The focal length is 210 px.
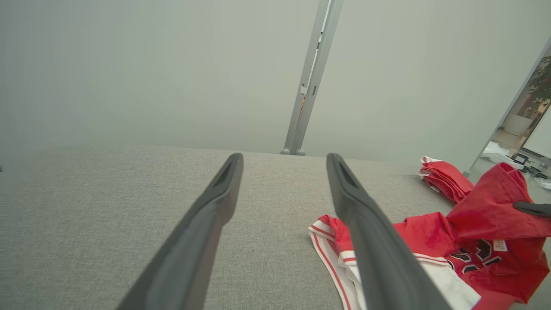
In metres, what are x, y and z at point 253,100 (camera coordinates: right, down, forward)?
(-0.076, -0.164, 0.727)

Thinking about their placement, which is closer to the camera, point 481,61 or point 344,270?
point 344,270

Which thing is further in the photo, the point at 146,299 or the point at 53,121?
the point at 53,121

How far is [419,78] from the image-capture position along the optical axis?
808mm

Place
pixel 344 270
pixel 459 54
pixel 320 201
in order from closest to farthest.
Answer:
pixel 344 270 → pixel 320 201 → pixel 459 54

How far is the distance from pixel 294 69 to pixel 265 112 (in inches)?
6.90

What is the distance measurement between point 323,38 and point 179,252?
757 mm

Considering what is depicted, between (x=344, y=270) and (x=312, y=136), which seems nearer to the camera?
(x=344, y=270)

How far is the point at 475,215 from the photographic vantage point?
0.32 m

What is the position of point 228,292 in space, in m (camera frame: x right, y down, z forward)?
(-0.049, 0.151, 0.215)

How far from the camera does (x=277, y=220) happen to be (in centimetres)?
31.0

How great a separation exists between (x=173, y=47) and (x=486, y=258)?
829mm

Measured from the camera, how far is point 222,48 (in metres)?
0.64

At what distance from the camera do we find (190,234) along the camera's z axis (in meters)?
0.06

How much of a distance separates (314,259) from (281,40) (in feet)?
2.04

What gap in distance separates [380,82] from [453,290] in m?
0.71

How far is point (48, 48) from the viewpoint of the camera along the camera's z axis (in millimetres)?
537

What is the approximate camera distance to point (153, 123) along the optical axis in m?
0.69

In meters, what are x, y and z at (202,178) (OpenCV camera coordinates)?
(-0.126, 0.053, 0.365)

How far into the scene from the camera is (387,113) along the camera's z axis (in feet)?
2.80

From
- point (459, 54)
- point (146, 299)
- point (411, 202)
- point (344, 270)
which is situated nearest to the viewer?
point (146, 299)

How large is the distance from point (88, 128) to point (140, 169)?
1.603ft

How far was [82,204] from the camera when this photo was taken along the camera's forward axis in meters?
0.27
